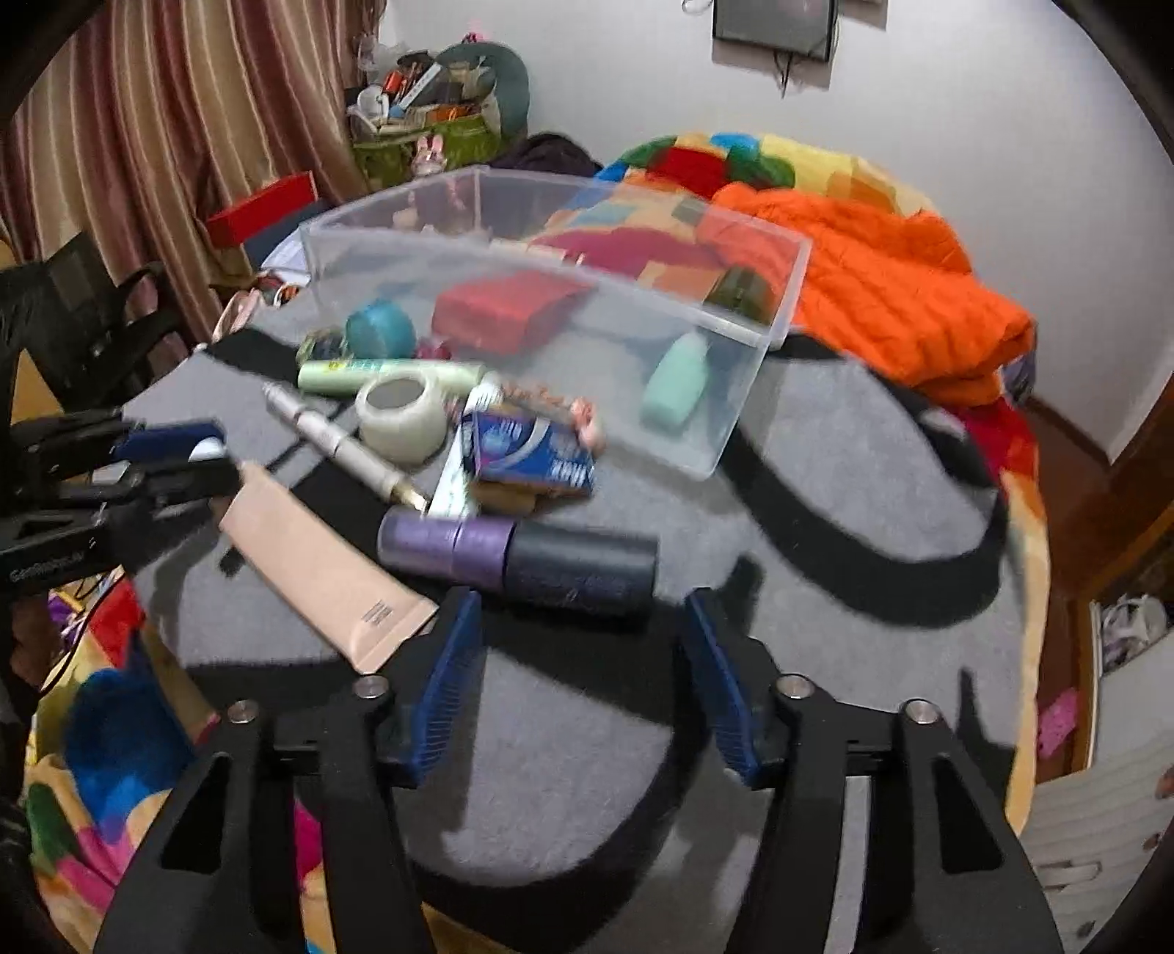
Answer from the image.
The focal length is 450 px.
### Identify whichever of the red box and the orange jacket lies farther from the camera.
the orange jacket

### Identify whichever of the mint bottle at (676,382) and the purple bottle at (514,562) lies farther from the camera.
the mint bottle

### To pick up the mint bottle at (676,382), how wide is it across?
roughly 0.8 in

